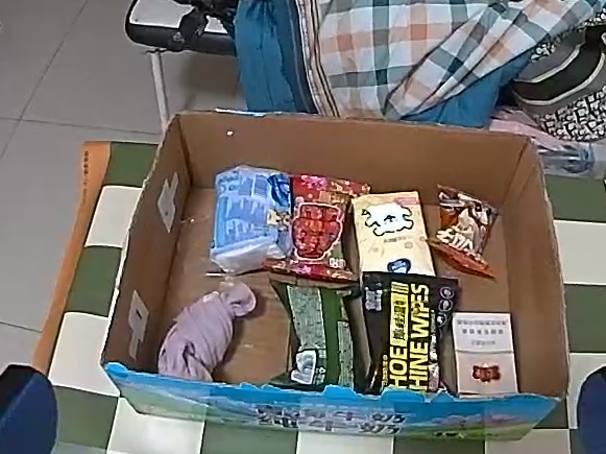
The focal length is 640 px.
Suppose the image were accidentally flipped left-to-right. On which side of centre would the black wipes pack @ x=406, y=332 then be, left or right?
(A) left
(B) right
(A) left
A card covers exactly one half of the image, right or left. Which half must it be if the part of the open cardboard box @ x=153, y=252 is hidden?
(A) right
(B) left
(B) left
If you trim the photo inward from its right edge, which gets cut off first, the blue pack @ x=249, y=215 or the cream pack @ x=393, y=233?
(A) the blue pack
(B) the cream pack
(B) the cream pack
